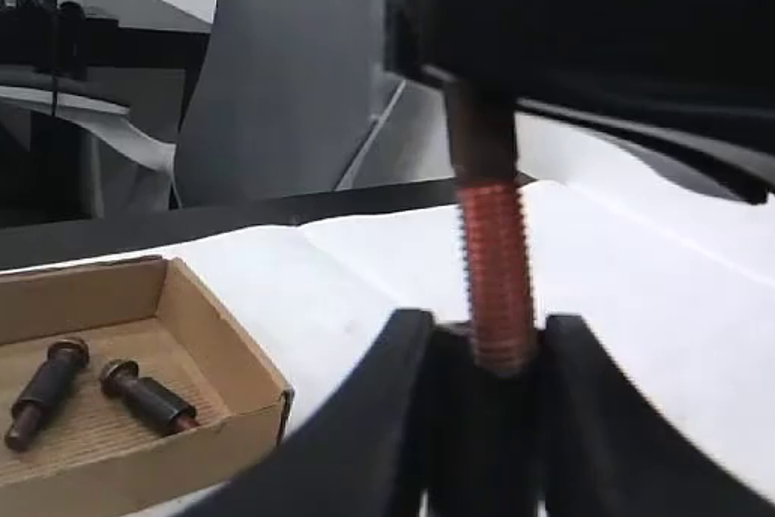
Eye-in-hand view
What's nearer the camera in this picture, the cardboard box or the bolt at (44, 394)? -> cardboard box
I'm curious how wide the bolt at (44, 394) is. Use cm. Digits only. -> 1.9
